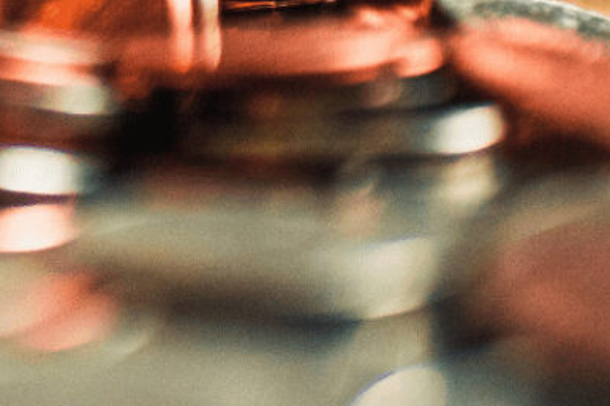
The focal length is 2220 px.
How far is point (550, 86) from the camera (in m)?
0.14
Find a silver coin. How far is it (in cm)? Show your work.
Position in the image: (264, 255)
Endpoints: (76, 242), (441, 272)
Apparent size = √((441 − 76)² + (272 − 242)²) = 366 px
Actual size ≈ 2.1 cm
Depth = focal length × actual size ÷ apparent size = 2220 × 2.1 ÷ 366 = 12.7 cm
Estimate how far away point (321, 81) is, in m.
0.14
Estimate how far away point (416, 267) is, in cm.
12.6
